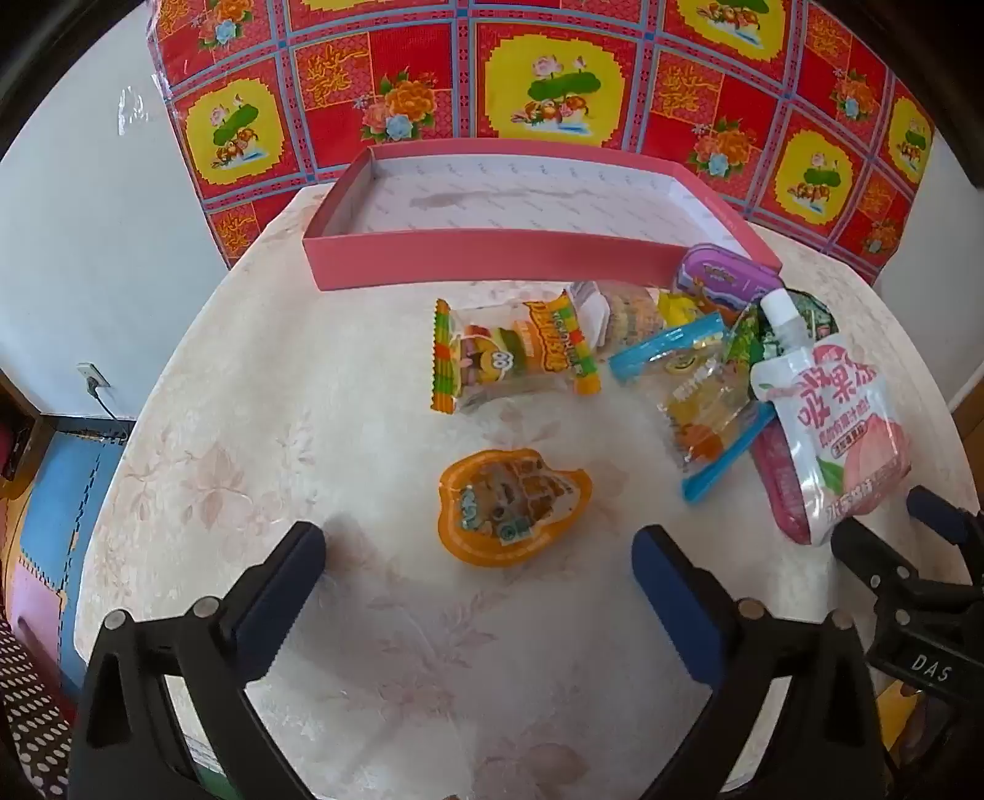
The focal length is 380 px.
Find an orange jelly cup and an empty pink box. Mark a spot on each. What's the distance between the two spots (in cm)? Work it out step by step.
Orange jelly cup: at (514, 506), depth ≈ 10.5 cm
Empty pink box: at (492, 256), depth ≈ 17.2 cm
Offset across the image ≈ 10.5 cm
Depth offset = 17.2 − 10.5 = 6.7 cm
Total distance = √(offset across the image² + depth offset²) = √(10.5² + 6.7²) = 12.5 cm
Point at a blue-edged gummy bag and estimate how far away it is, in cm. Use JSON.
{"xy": [695, 394], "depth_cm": 12.1}
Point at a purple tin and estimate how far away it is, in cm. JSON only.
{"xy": [717, 277], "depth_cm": 14.0}
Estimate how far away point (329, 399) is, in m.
0.144
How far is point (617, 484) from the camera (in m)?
0.125
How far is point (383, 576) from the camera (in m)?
0.107
